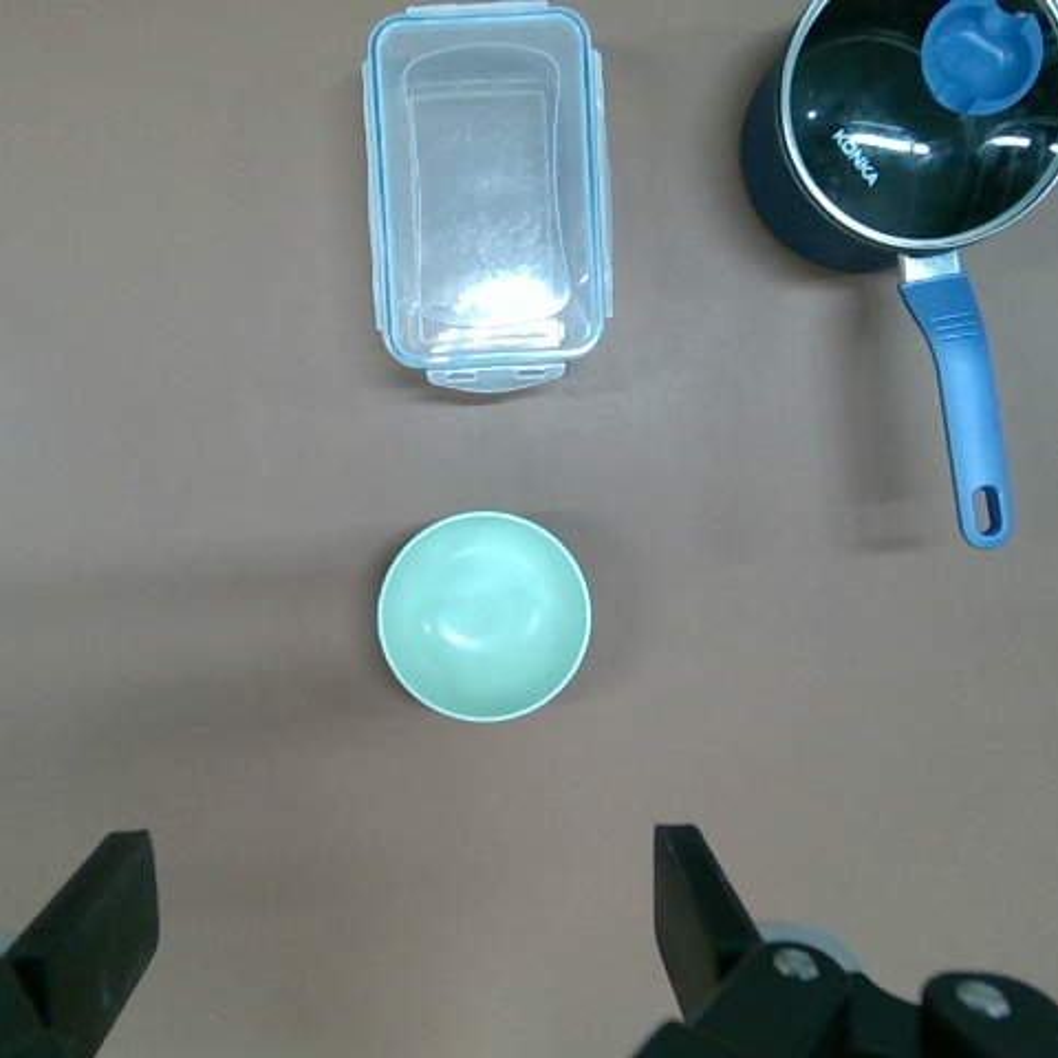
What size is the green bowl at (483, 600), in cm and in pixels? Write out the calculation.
True span: about 13.6 cm
Edge pixels: (378, 617), (589, 617)
Span in the image = 589 - 378 = 211 px
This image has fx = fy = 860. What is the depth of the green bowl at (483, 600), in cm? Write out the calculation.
Depth = focal length * true span / span in the image = 860 * 13.6 / 211 = 55.4 cm
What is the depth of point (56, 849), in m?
0.598
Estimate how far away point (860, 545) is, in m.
0.577
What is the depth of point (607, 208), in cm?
51.9
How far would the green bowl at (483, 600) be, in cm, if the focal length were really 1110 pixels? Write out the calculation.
Depth = focal length * true span / span in the image = 1110 * 13.6 / 211 = 71.5 cm
